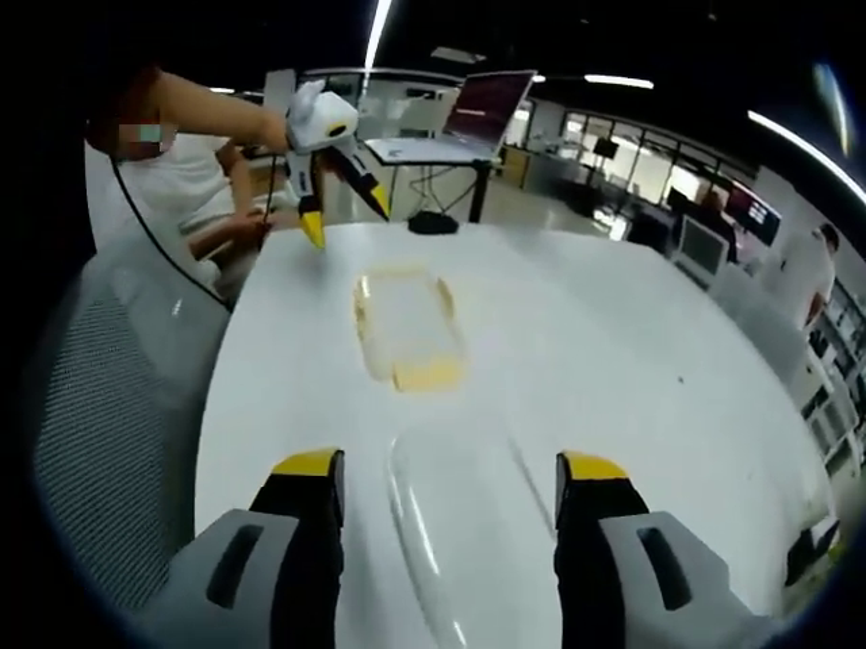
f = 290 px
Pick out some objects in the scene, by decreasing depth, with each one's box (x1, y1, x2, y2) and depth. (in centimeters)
- computer monitor: [593, 138, 618, 160]; 330.4 cm
- laptop: [365, 70, 536, 165]; 57.8 cm
- computer monitor: [444, 70, 536, 154]; 55.4 cm
- clear plastic case: [355, 268, 465, 391]; 30.7 cm

